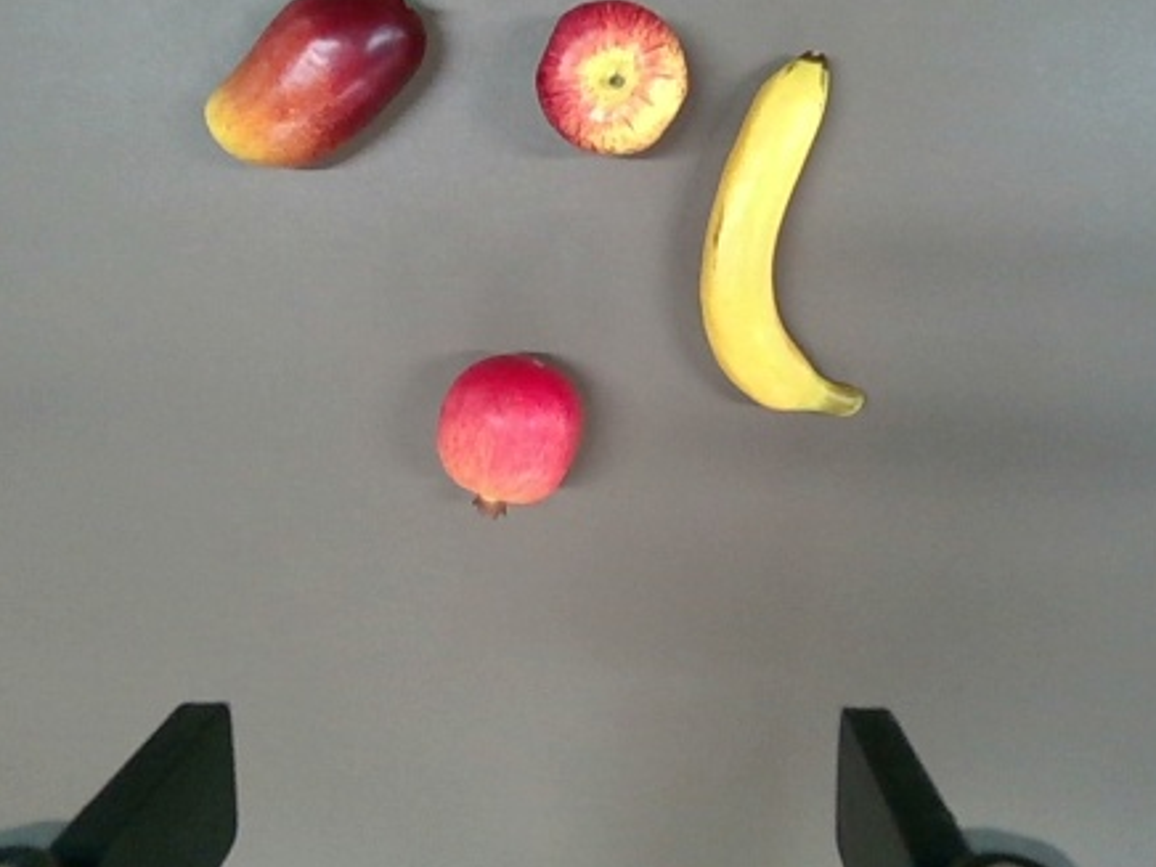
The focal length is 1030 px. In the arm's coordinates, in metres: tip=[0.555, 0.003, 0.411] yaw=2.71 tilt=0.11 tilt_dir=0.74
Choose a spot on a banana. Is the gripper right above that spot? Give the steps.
Banana: pixel (764, 242)
Going straight down, the gripper lands at: (613, 340)
Offset right in the picture ≈ 0.079 m
Offset up in the picture ≈ 0.056 m
Picture right, in the arm's axes = (cos(yaw), sin(yaw)) = (cos(2.71), sin(2.71)) = (-0.908, 0.418)
Picture up, in the arm's axes = (-sin(yaw), cos(yaw)) = (-0.418, -0.908)
Move = offset right × picture right + offset up × picture up = 0.079 × (-0.908, 0.418) + 0.056 × (-0.418, -0.908) = (-0.095, -0.018) m
Target = tip + move = (0.555, 0.003) + (-0.095, -0.018) = (0.460, -0.015) m
Length of the move = √((-0.095)² + (-0.018)²) = 0.097 m
Lined up (within 0.02 m)? 0.097 ≥ 0.02, so no
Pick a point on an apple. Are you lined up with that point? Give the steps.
Apple: pixel (616, 78)
Going straight down, the gripper lands at: (613, 340)
Offset right in the picture ≈ 0.006 m
Offset up in the picture ≈ 0.136 m
Picture right, in the arm's axes = (cos(yaw), sin(yaw)) = (cos(2.71), sin(2.71)) = (-0.908, 0.418)
Picture up, in the arm's axes = (-sin(yaw), cos(yaw)) = (-0.418, -0.908)
Move = offset right × picture right + offset up × picture up = 0.006 × (-0.908, 0.418) + 0.136 × (-0.418, -0.908) = (-0.062, -0.121) m
Target = tip + move = (0.555, 0.003) + (-0.062, -0.121) = (0.493, -0.118) m
Length of the move = √((-0.062)² + (-0.121)²) = 0.136 m
Lined up (within 0.02 m)? 0.136 ≥ 0.02, so no
